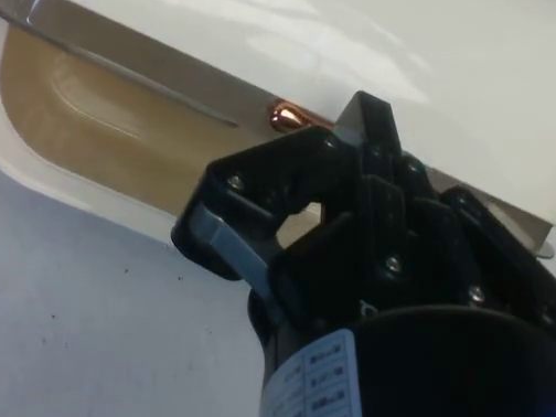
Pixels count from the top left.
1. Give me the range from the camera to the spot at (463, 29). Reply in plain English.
The depth of the spot at (463, 29) is 30 cm.
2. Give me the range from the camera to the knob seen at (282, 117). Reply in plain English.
The depth of the knob seen at (282, 117) is 28 cm.
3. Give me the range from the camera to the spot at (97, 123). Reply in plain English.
The depth of the spot at (97, 123) is 53 cm.
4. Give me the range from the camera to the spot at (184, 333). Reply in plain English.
The depth of the spot at (184, 333) is 59 cm.
